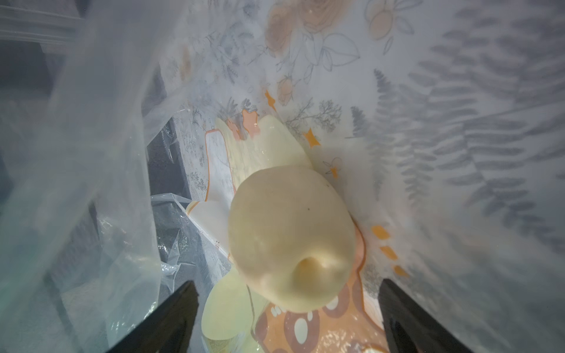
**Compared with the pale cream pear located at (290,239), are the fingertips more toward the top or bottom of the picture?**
The fingertips are closer to the bottom edge than the pale cream pear located at (290,239).

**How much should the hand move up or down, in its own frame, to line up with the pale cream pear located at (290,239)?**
Move 1.6 centimeters up.

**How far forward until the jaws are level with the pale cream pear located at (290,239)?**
Still 1.5 centimeters.

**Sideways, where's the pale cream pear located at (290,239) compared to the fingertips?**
Best guess: 0.2 centimeters right.

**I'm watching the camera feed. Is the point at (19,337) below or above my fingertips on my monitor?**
The point at (19,337) appears below the fingertips in the picture.

